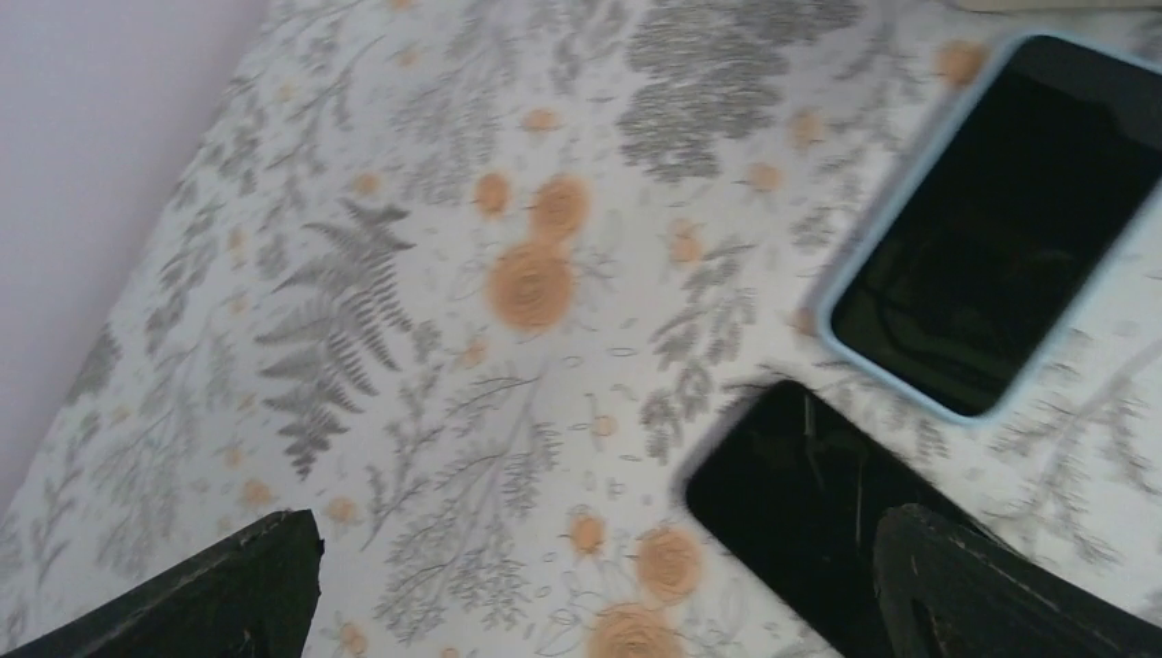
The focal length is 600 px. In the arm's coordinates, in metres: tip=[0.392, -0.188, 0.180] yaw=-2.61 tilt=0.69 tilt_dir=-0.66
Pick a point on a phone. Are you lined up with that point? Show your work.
Phone: pixel (1002, 222)
Going straight down, the gripper lands at: (710, 482)
Offset right in the picture ≈ 0.116 m
Offset up in the picture ≈ 0.097 m
Picture right, in the arm's axes = (cos(yaw), sin(yaw)) = (cos(-2.61), sin(-2.61)) = (-0.862, -0.507)
Picture up, in the arm's axes = (-sin(yaw), cos(yaw)) = (0.507, -0.862)
Move = offset right × picture right + offset up × picture up = 0.116 × (-0.862, -0.507) + 0.097 × (0.507, -0.862) = (-0.051, -0.142) m
Goal = tip + move = (0.392, -0.188) + (-0.051, -0.142) = (0.341, -0.330) m
Distance to move = √((-0.051)² + (-0.142)²) = 0.151 m
Lined up (within 0.02 m)? 0.151 ≥ 0.02, so no
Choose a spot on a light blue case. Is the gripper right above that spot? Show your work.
Light blue case: pixel (898, 198)
Going straight down, the gripper lands at: (710, 482)
Offset right in the picture ≈ 0.082 m
Offset up in the picture ≈ 0.114 m
Picture right, in the arm's axes = (cos(yaw), sin(yaw)) = (cos(-2.61), sin(-2.61)) = (-0.862, -0.507)
Picture up, in the arm's axes = (-sin(yaw), cos(yaw)) = (0.507, -0.862)
Move = offset right × picture right + offset up × picture up = 0.082 × (-0.862, -0.507) + 0.114 × (0.507, -0.862) = (-0.013, -0.140) m
Goal = tip + move = (0.392, -0.188) + (-0.013, -0.140) = (0.379, -0.328) m
Distance to move = √((-0.013)² + (-0.140)²) = 0.141 m
Lined up (within 0.02 m)? 0.141 ≥ 0.02, so no
